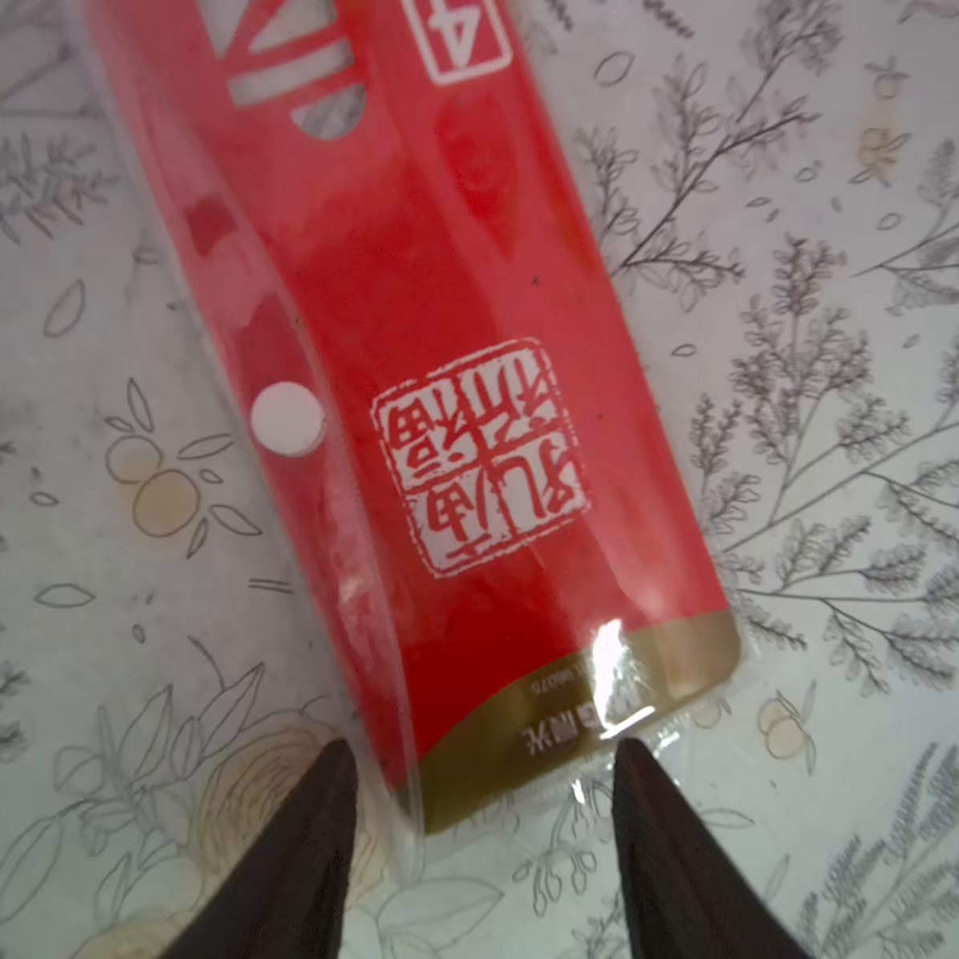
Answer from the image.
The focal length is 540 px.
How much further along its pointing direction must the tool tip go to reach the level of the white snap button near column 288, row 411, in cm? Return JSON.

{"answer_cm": 3.0}

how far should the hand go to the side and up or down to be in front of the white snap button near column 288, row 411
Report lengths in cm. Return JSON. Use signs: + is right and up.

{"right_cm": -3.4, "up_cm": 5.2}

